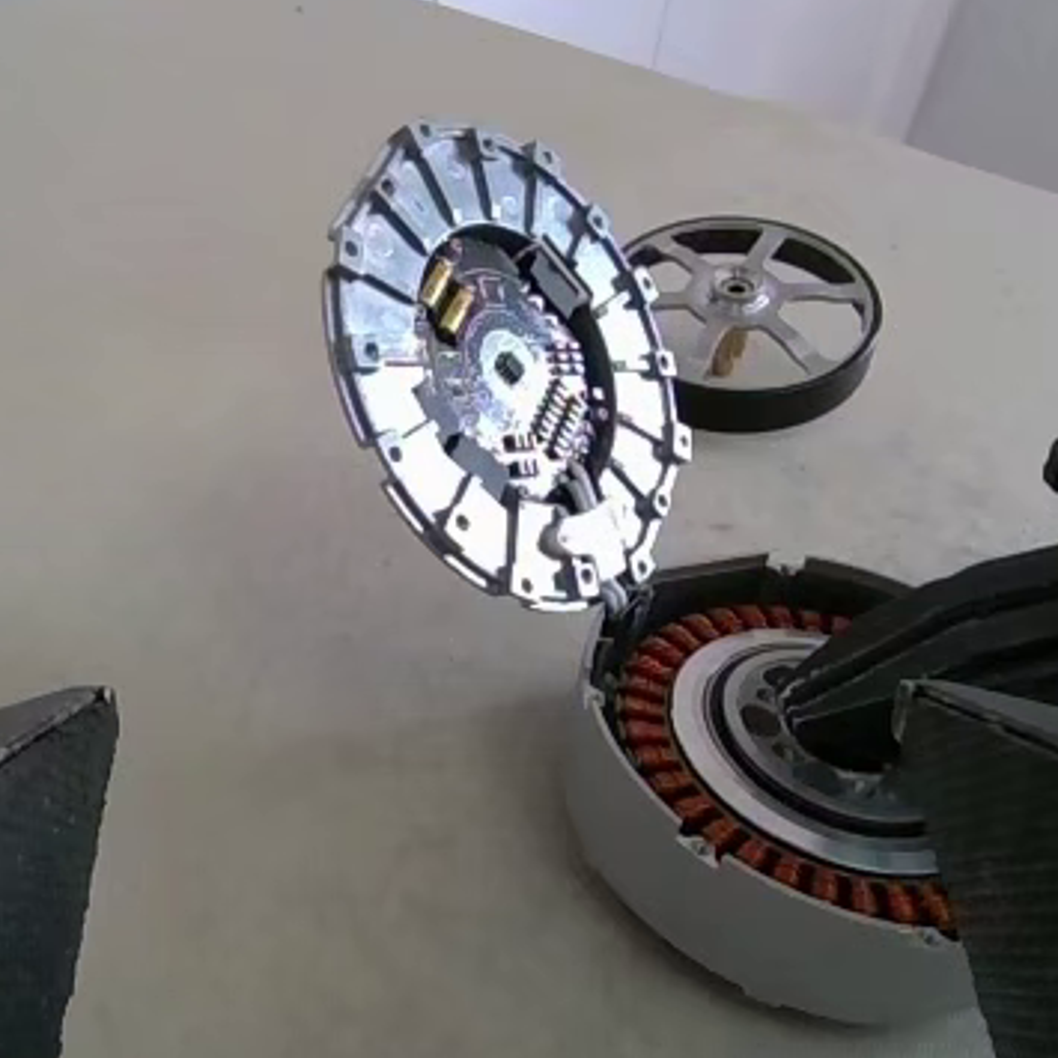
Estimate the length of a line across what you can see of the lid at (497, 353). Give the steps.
Real size ≈ 8.1 cm
Edges: (436, 125), (567, 608)
Apparent size = √((567 - 436)² + (608 - 125)²) = 500 px
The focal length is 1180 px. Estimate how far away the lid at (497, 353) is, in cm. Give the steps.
Depth = focal length · real size / apparent size = 1180 · 8.1 / 500 = 19.1 cm
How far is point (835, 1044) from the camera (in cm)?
17.9
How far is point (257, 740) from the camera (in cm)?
21.4
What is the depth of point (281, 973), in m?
0.177
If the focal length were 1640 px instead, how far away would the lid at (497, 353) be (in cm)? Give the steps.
Depth = focal length · real size / apparent size = 1640 · 8.1 / 500 = 26.6 cm
